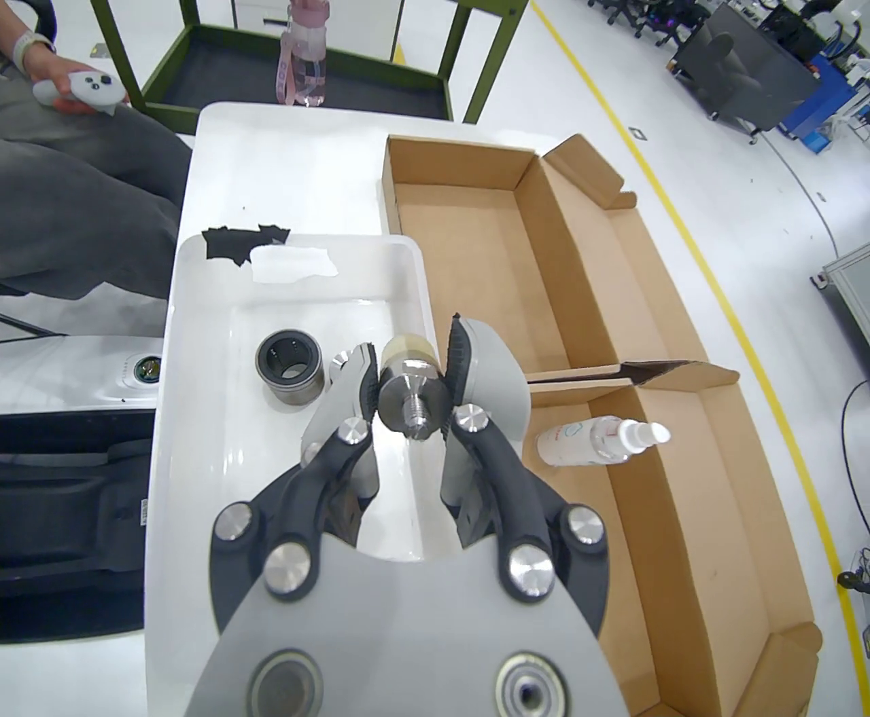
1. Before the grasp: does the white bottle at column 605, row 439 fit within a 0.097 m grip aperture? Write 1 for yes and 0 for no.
1
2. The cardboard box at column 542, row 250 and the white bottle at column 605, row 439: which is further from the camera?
The cardboard box.
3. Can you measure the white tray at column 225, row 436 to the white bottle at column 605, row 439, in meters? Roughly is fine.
About 0.33 m.
